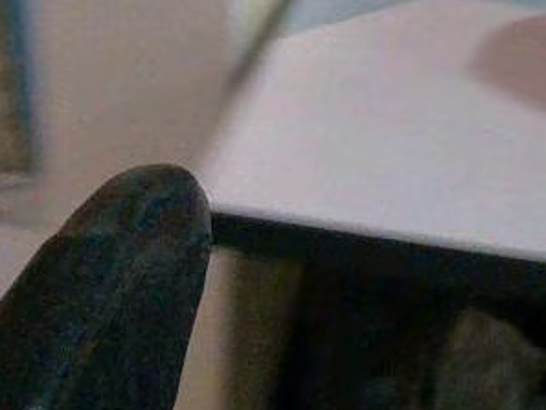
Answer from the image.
(1) From where this photo was taken, how far away is the point at 151,223? [millimetres] Answer in a sentence.
Solution: The point at 151,223 has a depth from the camera of 83 millimetres.
(2) If I'm looking through this camera, how far away is the point at 26,217? [millimetres] Answer in a sentence.
Solution: The point at 26,217 sits 376 millimetres from the camera.
(3) What depth would a depth sensor at the camera report for the point at 92,324? [millimetres] Answer in a sentence.
Solution: In this image, the depth of the point at 92,324 is roughly 67 millimetres.
(4) So how far away from us is the point at 405,85 in this picture? [millimetres] Answer in a sentence.
Solution: The estimated depth of the point at 405,85 from the camera is 295 millimetres.
(5) what is distance between the point at 26,217 and the point at 92,324
[millimetres] Answer in a sentence.
Solution: The straight-line distance between the point at 26,217 and the point at 92,324 is 324 millimetres.
(6) Is the point at 337,34 nearer than 500 millimetres to the camera or not? True or false?
Solution: True.
